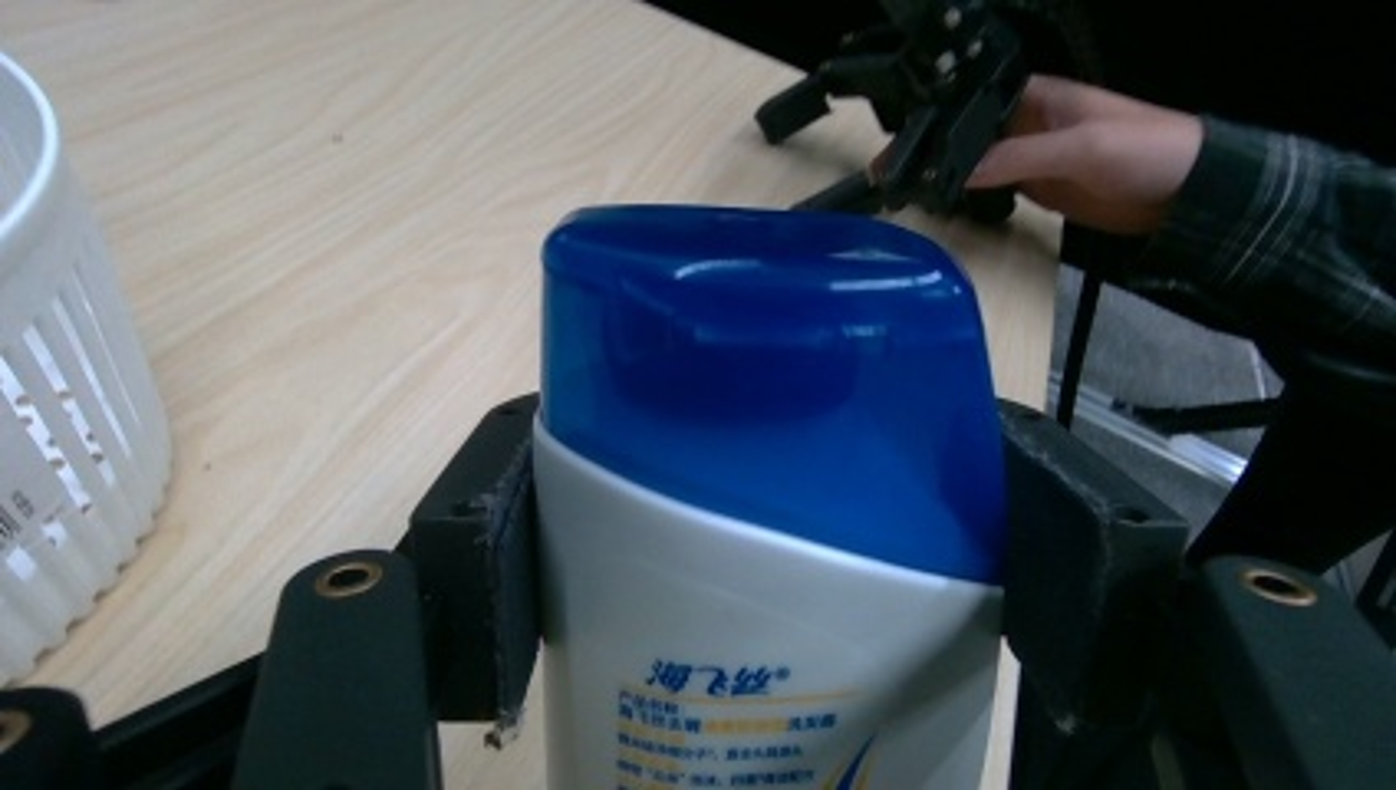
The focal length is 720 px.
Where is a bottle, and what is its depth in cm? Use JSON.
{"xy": [768, 452], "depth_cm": 7.0}
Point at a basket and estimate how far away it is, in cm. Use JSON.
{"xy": [83, 426], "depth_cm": 14.8}
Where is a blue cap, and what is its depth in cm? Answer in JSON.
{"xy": [768, 383], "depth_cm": 6.8}
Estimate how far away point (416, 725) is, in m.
0.05
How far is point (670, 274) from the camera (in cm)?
6.8
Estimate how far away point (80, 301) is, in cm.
14.1
